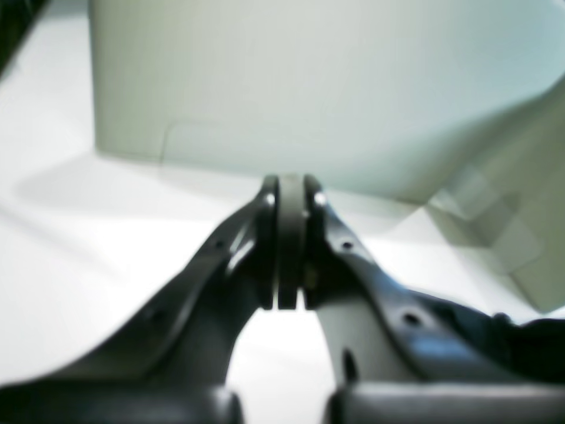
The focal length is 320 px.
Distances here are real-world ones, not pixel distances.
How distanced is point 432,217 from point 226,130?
0.537 m

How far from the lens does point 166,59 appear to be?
42.6cm

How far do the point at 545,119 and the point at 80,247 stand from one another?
877 mm

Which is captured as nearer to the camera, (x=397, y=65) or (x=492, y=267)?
(x=397, y=65)

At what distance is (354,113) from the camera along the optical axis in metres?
0.551

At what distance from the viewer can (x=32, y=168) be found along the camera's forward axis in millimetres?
476

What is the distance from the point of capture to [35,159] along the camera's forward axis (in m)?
0.488

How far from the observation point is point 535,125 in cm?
67.1

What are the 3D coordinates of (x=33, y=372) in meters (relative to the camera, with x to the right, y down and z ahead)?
(-0.248, 0.160, 0.314)

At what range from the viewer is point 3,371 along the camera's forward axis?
306mm

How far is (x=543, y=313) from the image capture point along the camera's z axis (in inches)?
26.43

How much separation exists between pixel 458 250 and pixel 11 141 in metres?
0.876

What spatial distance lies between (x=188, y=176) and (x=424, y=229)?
52.5cm

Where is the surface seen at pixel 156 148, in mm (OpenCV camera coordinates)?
(-211, -106, 540)

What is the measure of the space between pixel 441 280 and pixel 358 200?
0.232 m

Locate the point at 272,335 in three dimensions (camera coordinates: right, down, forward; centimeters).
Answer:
(-1.3, 16.6, 42.8)

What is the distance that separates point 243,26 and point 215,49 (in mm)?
47

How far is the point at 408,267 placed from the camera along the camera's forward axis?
2.036 feet

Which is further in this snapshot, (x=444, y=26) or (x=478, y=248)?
(x=478, y=248)

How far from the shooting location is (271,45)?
43.5 cm

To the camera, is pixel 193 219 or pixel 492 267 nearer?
pixel 193 219
